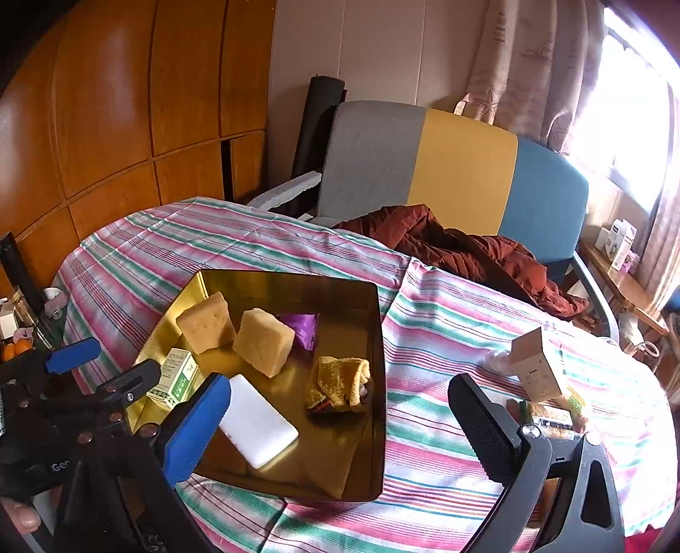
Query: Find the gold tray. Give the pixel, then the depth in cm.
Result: column 378, row 362, 27.9cm
